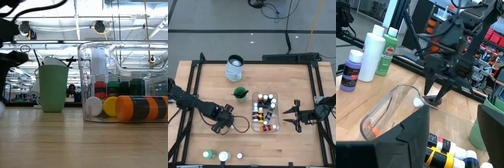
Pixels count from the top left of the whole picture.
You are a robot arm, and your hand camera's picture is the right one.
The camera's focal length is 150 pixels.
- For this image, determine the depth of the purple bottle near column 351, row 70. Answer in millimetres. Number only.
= 349
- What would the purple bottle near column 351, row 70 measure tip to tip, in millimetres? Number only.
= 101
